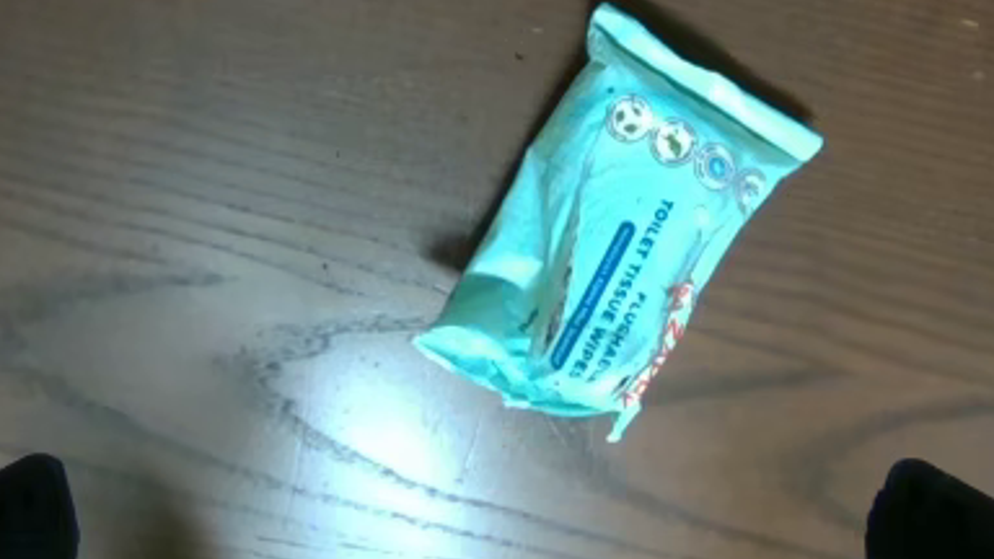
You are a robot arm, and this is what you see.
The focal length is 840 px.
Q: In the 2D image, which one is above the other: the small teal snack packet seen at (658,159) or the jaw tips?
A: The small teal snack packet seen at (658,159) appears above the jaw tips in the 2D image.
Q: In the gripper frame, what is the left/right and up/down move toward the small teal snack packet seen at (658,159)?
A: It's 2.2 inches right and 0.9 inches down.
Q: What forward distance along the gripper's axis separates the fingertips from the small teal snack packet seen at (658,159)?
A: About 6.2 inches along the axis.
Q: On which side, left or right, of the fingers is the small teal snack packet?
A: Right!
